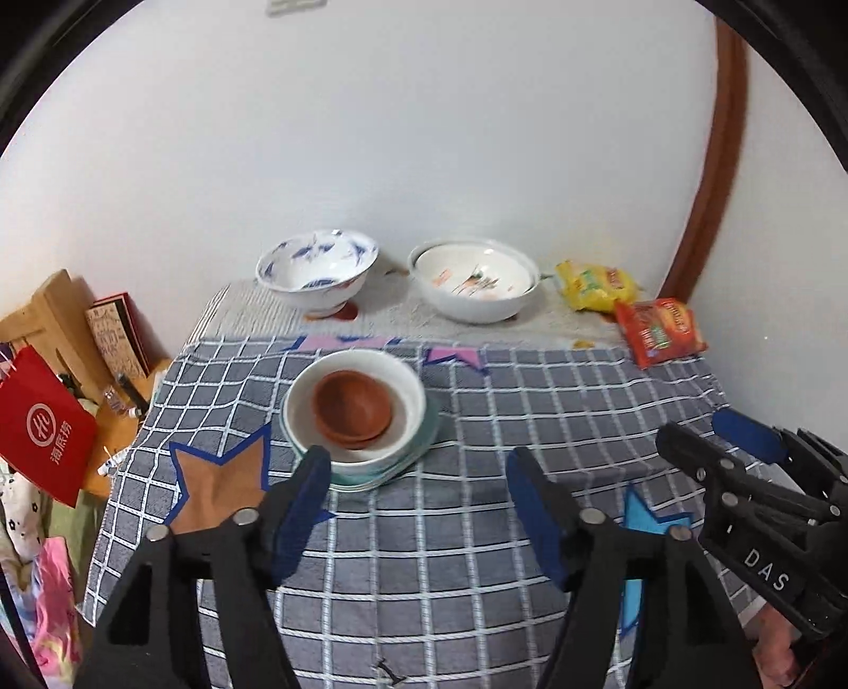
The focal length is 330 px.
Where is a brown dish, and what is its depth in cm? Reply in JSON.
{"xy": [351, 405], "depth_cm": 29.8}
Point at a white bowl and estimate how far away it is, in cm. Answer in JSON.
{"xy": [316, 271], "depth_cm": 51.0}
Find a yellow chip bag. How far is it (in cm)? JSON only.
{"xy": [593, 288], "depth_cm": 47.9}
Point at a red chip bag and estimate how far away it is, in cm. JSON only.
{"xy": [661, 331], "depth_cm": 40.7}
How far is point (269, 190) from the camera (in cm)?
44.2
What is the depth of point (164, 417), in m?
0.322
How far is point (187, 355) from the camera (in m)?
0.390
